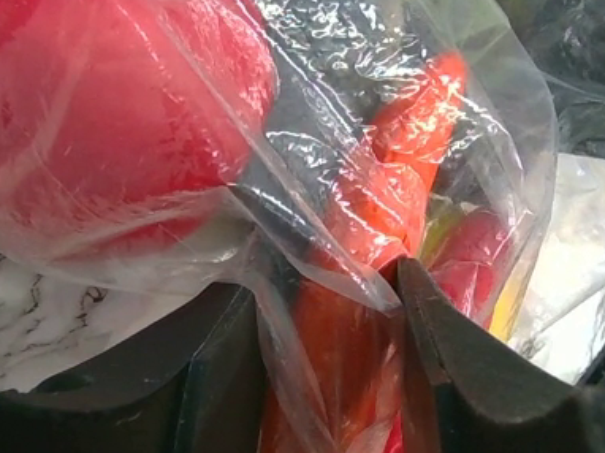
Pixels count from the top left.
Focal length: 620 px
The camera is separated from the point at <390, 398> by 137 mm.
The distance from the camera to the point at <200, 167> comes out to 117 mm.
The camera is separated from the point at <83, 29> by 107 mm.
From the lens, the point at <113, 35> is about 108 mm away.
